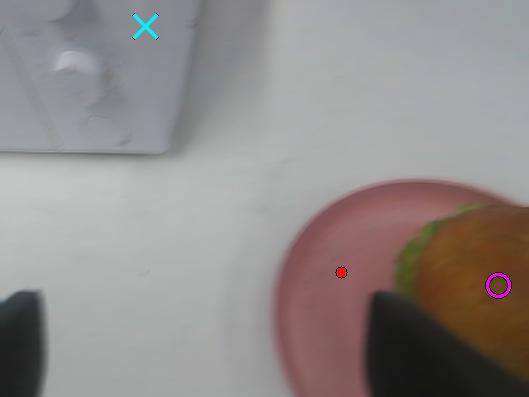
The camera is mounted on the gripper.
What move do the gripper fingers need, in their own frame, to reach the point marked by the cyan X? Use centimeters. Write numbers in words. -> four centimetres left / four centimetres up / twenty-nine centimetres forward
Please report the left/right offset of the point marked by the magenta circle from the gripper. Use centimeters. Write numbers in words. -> fifteen centimetres right
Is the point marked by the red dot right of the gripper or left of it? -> right
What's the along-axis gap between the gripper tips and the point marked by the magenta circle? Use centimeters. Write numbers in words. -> fourteen centimetres
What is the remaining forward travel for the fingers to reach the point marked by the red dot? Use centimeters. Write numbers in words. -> twenty-four centimetres
